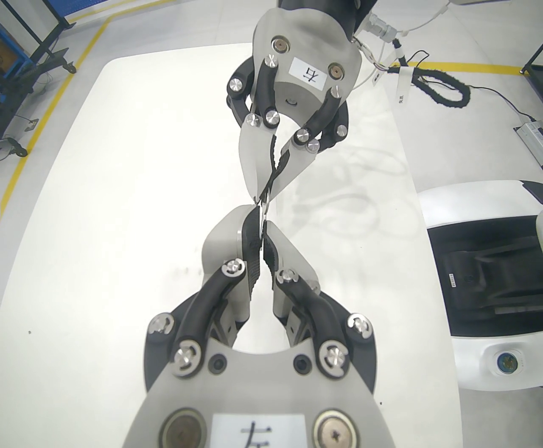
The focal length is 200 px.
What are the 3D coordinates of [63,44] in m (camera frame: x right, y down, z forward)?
(-2.313, -2.073, 2.013)

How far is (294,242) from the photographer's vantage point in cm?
26.0

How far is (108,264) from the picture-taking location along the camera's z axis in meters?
0.268

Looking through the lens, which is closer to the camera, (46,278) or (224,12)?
(46,278)

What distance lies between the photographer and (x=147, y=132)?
1.138ft

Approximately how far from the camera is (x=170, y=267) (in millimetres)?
260

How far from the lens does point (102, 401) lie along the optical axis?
0.209m

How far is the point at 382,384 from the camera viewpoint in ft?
0.653

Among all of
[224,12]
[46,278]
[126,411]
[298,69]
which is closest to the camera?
[298,69]

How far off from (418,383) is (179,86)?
1.887 feet

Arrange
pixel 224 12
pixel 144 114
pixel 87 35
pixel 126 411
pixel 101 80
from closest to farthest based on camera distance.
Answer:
1. pixel 126 411
2. pixel 144 114
3. pixel 101 80
4. pixel 224 12
5. pixel 87 35

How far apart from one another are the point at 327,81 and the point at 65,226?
396mm

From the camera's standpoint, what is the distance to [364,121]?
0.322m

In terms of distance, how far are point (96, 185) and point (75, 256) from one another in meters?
0.116

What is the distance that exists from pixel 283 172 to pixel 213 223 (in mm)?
168

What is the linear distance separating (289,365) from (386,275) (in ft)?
0.733

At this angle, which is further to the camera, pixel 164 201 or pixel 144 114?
pixel 144 114

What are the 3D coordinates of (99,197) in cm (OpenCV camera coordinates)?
(-26.0, -4.3, 30.8)

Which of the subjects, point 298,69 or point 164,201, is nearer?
point 298,69

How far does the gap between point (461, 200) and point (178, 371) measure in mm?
823

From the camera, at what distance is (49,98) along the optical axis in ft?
5.414

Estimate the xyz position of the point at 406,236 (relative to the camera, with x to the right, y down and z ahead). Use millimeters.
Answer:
(181, 15, 253)

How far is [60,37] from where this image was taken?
2.111 metres
